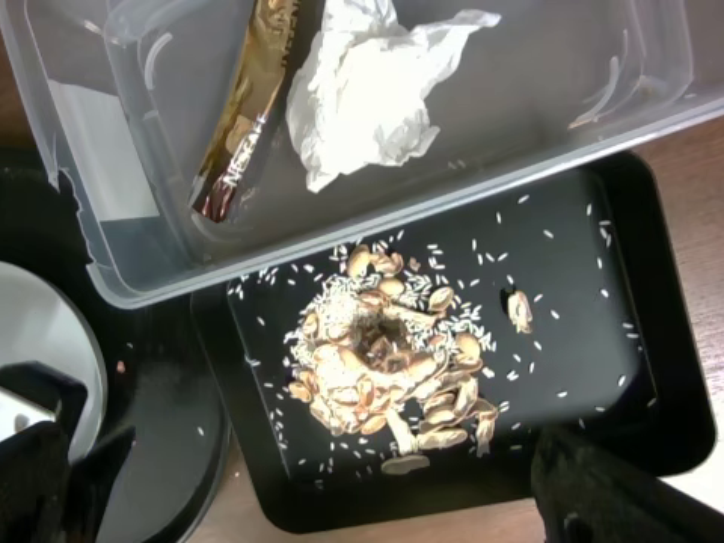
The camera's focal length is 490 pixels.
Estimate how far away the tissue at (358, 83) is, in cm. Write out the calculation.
Real span ≈ 7.0 cm
Edge pixels: (305, 61), (428, 113)
Span in the image = √((428 − 305)² + (113 − 61)²) = 134 px
Distance = focal length × real span / span in the image = 490 × 7.0 / 134 = 25.6 cm
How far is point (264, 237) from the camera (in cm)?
33.5
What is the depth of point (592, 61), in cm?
27.7
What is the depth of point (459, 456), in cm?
32.9
